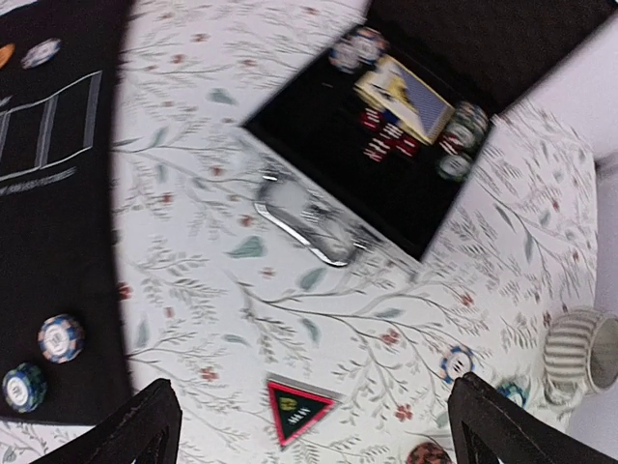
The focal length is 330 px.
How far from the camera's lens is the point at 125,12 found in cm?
30.4

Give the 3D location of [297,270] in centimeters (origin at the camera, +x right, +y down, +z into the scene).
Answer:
(-1.1, 3.5, 28.2)

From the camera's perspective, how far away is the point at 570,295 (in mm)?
322

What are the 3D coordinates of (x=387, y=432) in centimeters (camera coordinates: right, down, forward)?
(7.1, 18.6, 25.8)

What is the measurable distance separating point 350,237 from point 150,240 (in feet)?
0.589

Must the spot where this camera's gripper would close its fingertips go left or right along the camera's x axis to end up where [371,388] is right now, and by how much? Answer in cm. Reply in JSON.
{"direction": "right", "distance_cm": 5.3}

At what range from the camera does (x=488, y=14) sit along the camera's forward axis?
0.227m

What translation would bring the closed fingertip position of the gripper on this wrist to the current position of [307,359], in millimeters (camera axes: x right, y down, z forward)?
(-4, 57, 172)

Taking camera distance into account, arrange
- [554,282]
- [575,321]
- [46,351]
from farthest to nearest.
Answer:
[554,282], [575,321], [46,351]

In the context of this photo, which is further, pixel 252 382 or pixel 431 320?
pixel 431 320

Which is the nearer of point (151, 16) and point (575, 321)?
point (575, 321)

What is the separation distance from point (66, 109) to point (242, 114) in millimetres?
203

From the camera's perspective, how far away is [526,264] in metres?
0.321

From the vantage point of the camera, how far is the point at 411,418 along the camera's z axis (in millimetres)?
264

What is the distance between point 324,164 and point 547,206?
0.297 meters

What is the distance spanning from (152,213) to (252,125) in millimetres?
120

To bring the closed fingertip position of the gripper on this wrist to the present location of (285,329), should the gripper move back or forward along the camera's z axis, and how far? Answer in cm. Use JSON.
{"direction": "forward", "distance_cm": 17.6}

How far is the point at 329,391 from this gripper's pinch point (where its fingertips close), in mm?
190

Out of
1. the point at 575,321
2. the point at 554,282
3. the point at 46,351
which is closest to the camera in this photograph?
the point at 46,351

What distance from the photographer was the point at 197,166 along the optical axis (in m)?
0.291

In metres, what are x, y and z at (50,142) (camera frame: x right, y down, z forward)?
(-0.277, -0.093, 0.266)

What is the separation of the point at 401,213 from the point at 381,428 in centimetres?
19.9

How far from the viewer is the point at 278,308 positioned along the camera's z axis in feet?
0.893

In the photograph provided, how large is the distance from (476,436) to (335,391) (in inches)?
8.06

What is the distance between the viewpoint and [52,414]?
210mm

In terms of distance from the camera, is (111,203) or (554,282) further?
(554,282)

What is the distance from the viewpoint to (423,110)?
1.022 feet
